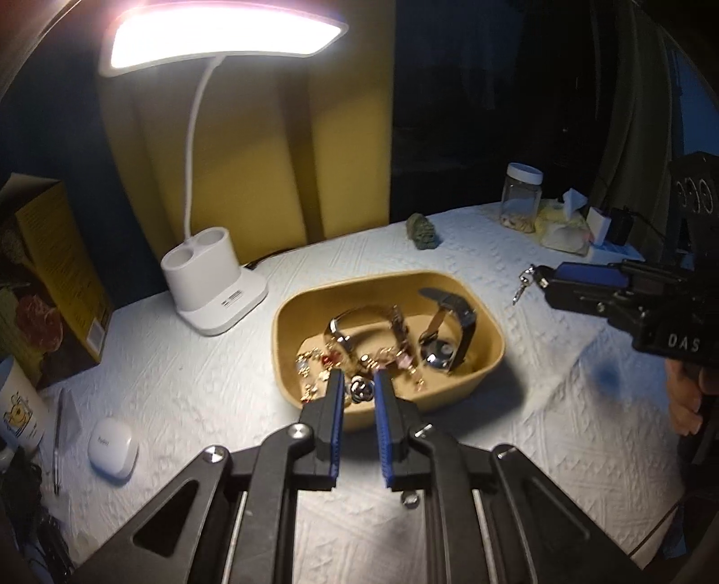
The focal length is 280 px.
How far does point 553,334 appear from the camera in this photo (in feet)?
0.823

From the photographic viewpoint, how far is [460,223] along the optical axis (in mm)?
435

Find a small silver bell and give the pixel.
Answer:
[360,389]

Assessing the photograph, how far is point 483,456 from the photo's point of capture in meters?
0.066

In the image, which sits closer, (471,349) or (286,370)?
(286,370)

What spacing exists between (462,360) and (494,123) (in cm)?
55.3

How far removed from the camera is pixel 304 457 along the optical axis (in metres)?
0.070

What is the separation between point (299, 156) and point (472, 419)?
36.3 cm

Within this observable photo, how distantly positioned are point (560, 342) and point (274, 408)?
296mm

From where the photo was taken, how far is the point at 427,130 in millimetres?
403

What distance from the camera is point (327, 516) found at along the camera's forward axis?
14.5 centimetres

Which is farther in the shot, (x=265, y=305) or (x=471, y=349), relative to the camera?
(x=265, y=305)

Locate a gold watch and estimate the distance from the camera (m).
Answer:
(360, 324), 0.261 m

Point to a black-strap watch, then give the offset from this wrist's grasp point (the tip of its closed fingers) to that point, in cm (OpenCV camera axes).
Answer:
(450,333), offset (9.0, -0.9, 12.4)

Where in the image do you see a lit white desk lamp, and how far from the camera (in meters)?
[214, 288], 0.288 meters

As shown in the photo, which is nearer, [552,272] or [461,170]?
[552,272]

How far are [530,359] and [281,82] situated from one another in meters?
0.412

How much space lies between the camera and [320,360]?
23.5 centimetres

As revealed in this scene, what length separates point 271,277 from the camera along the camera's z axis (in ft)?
1.118

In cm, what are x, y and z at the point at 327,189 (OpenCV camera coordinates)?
(-3.9, -16.1, 35.5)

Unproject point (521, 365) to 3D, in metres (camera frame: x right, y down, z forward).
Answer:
(0.159, 0.057, 0.226)

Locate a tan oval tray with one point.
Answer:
(488, 355)

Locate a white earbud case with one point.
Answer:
(113, 449)
